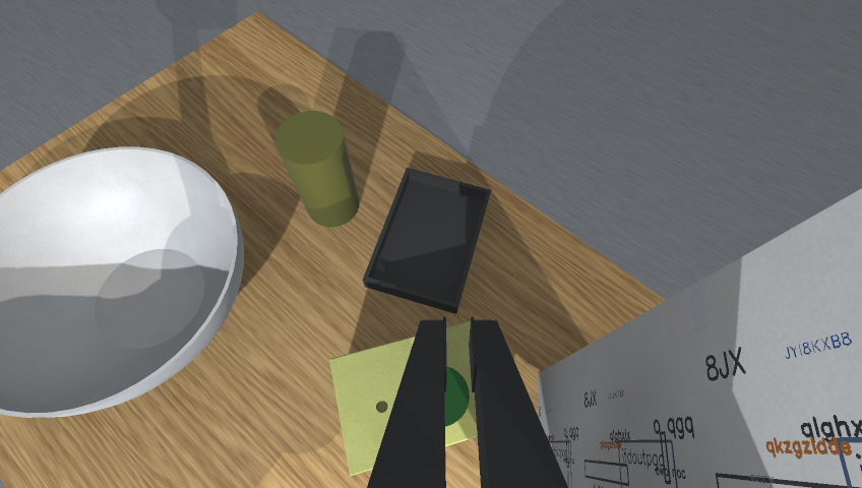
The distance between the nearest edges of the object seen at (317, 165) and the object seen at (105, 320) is 29mm.
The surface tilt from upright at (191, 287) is 90 degrees.
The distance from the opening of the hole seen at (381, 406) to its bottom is 7mm.
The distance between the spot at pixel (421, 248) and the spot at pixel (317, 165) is 74mm.
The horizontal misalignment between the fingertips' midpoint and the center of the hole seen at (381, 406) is 32mm.
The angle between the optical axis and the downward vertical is 25 degrees.
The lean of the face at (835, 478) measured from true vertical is 0 degrees.
